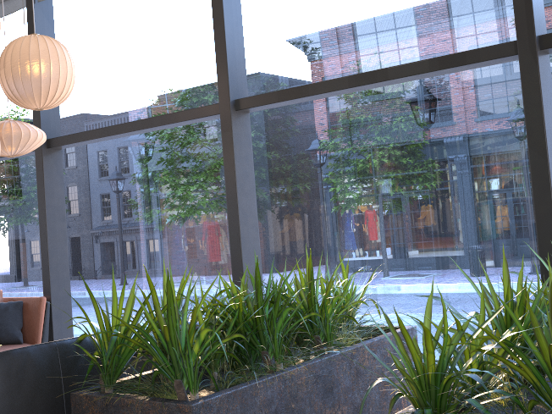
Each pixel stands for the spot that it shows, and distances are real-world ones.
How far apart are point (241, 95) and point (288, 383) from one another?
7.96 feet

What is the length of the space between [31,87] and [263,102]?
1.45 meters

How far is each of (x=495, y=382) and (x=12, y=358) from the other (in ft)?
6.46

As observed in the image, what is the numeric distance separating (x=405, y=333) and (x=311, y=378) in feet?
4.02

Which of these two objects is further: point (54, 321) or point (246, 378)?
point (54, 321)

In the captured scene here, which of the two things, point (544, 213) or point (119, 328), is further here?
point (544, 213)

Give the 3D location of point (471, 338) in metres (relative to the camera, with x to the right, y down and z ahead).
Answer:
(0.62, 0.42, 2.38)

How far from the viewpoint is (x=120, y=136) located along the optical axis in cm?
592

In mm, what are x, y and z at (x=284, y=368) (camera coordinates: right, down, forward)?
(40, 708, 3331)

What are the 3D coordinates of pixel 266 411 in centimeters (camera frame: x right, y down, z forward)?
(-4, 84, 313)

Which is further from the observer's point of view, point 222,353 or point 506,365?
point 222,353

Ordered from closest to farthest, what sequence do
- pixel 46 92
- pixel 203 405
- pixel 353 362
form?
pixel 203 405
pixel 353 362
pixel 46 92

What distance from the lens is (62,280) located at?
6344mm

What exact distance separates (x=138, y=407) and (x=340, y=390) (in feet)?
3.43

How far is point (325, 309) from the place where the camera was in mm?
3718

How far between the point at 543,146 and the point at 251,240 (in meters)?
2.09

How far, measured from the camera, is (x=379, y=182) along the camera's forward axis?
66.6 ft

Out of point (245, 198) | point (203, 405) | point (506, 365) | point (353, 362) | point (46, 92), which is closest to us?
point (506, 365)

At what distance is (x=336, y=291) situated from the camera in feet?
14.1

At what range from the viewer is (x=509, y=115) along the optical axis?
2114 centimetres

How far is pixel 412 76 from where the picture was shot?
14.1 feet

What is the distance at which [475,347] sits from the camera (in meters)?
2.43

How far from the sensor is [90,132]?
5977mm
